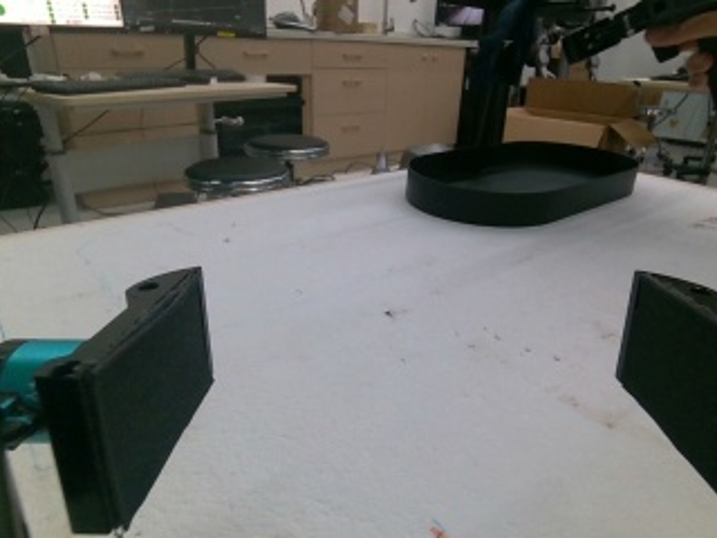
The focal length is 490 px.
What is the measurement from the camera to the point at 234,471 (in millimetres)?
169

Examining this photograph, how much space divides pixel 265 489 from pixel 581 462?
0.113 meters

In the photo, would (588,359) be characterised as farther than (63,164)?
No

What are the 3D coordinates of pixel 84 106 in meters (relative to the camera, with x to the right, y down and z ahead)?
(-0.697, -0.413, 1.239)

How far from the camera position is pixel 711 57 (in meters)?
0.383

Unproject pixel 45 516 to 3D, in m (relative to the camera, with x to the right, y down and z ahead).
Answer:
(-0.097, 0.077, 0.151)

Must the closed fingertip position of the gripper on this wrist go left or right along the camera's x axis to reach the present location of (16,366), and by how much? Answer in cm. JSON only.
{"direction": "left", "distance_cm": 6.3}

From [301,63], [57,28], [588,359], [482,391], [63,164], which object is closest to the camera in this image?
[482,391]

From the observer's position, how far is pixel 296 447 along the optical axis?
18.0 centimetres

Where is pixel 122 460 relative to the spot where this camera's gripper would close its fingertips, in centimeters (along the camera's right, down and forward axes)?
(-4.5, 2.0, -4.4)

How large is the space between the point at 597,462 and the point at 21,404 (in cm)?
17.9

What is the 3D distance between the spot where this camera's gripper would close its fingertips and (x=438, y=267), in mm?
220

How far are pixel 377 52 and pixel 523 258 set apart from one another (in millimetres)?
2880

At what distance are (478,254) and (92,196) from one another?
1.859 m

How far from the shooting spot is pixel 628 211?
456mm

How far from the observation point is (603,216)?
445 mm

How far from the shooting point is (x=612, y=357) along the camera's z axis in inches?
9.26

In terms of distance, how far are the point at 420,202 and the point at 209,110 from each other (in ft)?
5.786

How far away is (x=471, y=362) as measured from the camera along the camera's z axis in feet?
0.759

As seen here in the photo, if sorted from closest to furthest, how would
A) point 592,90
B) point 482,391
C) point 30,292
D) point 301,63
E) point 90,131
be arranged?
point 482,391, point 30,292, point 592,90, point 90,131, point 301,63

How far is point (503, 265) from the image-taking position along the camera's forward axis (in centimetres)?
33.7

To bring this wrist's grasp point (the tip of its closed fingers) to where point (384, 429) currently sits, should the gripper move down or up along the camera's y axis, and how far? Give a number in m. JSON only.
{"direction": "down", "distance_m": 0.055}

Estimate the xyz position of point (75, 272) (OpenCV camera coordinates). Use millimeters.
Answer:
(-181, 2, 311)

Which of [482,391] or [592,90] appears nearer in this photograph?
[482,391]

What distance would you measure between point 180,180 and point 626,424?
2005mm

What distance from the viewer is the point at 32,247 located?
344 millimetres
